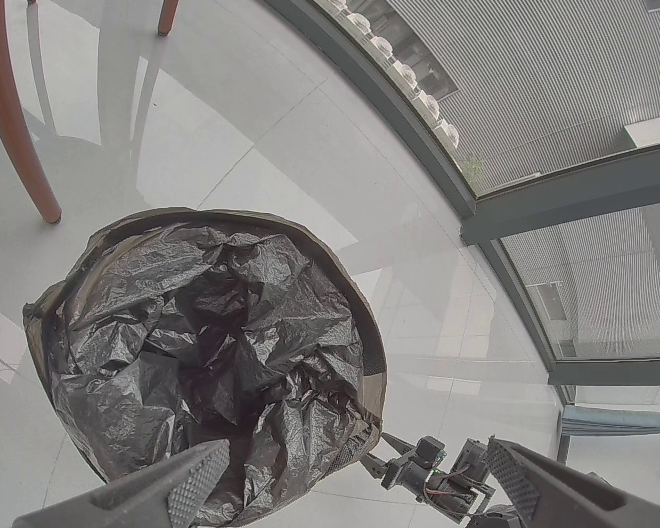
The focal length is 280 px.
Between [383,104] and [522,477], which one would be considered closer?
[522,477]

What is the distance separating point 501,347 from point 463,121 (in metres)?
0.83

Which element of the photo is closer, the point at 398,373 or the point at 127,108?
the point at 127,108

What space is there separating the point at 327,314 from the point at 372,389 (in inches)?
2.67

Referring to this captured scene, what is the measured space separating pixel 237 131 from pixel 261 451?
0.53m

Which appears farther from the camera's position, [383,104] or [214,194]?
[383,104]

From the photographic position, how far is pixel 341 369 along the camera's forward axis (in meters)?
0.19

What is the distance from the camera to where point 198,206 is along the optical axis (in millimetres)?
437

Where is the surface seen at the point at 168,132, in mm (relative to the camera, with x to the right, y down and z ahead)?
(-270, -227, 414)

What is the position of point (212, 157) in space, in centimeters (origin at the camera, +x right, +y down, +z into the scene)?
(-20.4, -18.9, 45.7)

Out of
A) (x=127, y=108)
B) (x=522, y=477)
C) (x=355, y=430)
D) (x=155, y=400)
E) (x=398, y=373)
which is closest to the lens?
(x=522, y=477)

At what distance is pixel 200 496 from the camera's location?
6.3 cm

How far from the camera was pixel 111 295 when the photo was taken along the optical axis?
0.423ft

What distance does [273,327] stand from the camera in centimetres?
20.1

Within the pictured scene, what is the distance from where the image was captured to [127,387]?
12.2 centimetres

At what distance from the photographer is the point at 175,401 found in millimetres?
150

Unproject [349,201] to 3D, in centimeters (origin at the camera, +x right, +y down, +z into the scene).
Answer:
(4.3, -14.2, 62.7)

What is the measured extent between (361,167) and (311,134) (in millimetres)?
150

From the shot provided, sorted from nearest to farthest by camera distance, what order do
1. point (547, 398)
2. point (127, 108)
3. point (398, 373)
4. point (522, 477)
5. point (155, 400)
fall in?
point (522, 477) → point (155, 400) → point (127, 108) → point (398, 373) → point (547, 398)

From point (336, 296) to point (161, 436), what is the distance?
0.14 meters

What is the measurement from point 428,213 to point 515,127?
0.39m

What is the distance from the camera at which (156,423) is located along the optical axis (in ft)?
0.42

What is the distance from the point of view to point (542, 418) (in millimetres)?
1116
